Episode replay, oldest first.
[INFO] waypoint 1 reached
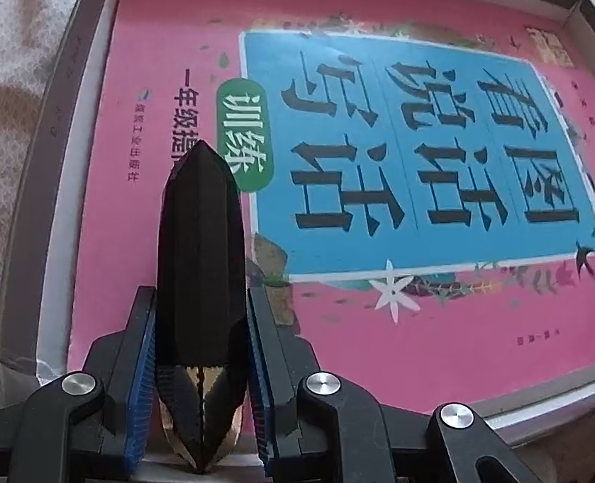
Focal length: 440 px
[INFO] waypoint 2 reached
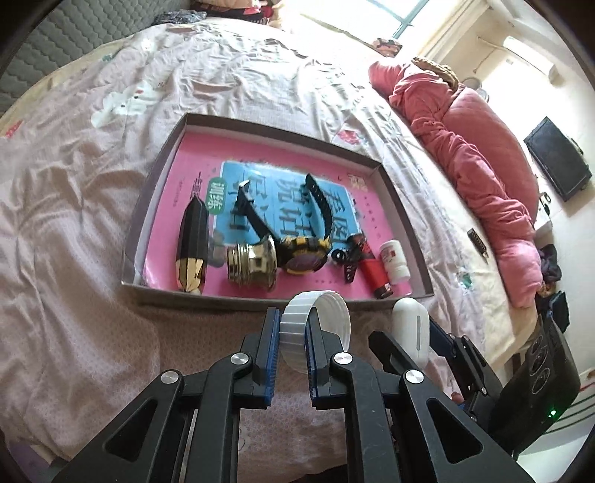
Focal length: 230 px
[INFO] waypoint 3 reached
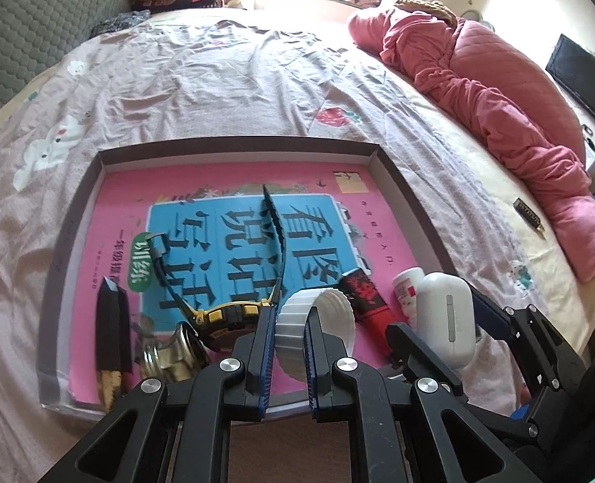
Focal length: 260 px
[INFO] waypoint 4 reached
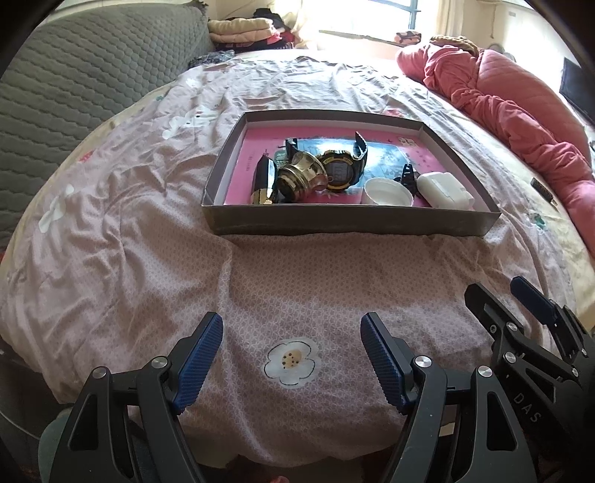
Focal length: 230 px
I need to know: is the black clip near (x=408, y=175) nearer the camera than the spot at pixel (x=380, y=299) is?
no

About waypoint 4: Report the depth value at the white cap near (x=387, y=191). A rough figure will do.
roughly 0.20 m

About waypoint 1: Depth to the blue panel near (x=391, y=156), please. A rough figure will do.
roughly 0.17 m

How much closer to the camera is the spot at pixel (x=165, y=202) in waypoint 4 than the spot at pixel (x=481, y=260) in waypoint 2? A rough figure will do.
0.22 m

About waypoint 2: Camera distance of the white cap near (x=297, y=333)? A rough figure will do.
roughly 0.10 m

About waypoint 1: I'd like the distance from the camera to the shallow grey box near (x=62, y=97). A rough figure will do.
roughly 0.13 m

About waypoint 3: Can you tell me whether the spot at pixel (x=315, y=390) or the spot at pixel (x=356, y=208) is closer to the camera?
the spot at pixel (x=315, y=390)

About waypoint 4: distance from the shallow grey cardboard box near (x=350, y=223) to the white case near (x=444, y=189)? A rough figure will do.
roughly 0.11 m

